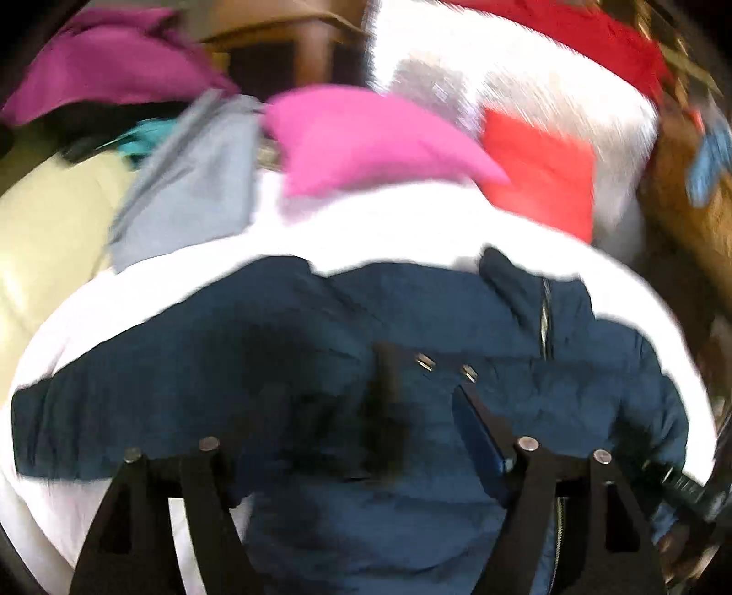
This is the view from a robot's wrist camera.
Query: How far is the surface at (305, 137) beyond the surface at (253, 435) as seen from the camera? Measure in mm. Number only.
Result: 251
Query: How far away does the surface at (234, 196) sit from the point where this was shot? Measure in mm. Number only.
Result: 390
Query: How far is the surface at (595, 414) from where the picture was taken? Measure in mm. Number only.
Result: 211
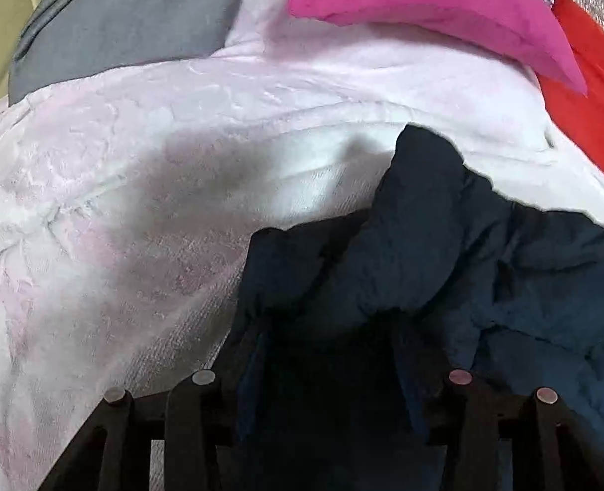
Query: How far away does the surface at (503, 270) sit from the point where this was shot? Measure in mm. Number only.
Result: 122
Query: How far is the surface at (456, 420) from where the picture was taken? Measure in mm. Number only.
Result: 60
